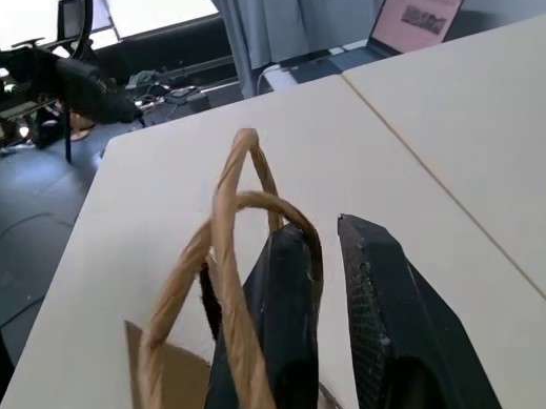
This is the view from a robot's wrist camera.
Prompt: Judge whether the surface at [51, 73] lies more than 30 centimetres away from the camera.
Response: No.

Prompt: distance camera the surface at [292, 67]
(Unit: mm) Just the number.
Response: 1193

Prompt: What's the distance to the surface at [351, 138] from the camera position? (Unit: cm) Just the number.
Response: 49.9

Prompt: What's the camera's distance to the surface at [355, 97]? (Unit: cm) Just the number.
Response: 58.6

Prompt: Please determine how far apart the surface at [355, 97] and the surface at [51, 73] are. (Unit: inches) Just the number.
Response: 17.5

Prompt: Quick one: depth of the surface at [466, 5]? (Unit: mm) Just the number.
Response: 935

